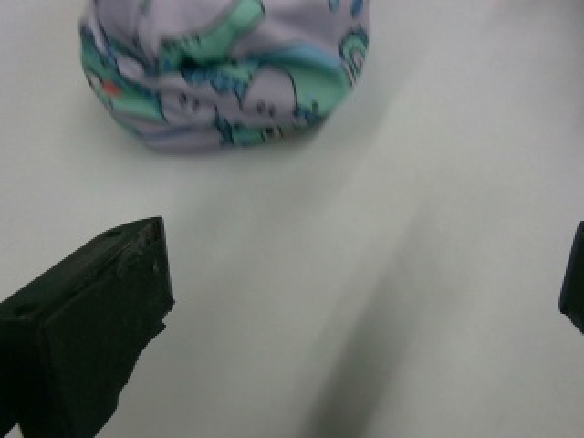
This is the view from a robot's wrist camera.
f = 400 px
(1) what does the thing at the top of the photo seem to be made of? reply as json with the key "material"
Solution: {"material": "fabric"}
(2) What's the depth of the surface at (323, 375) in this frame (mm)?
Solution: The surface at (323, 375) appears at a camera distance of 159 mm.
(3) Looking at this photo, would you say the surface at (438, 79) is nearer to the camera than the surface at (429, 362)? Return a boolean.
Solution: false
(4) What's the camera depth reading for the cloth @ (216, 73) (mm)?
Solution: In camera coordinates, the cloth @ (216, 73) has a depth of 150 mm.
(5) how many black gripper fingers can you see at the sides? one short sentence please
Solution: there are two black gripper fingers in view.
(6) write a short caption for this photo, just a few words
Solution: crumpled cartoon-print cloth on a white surface
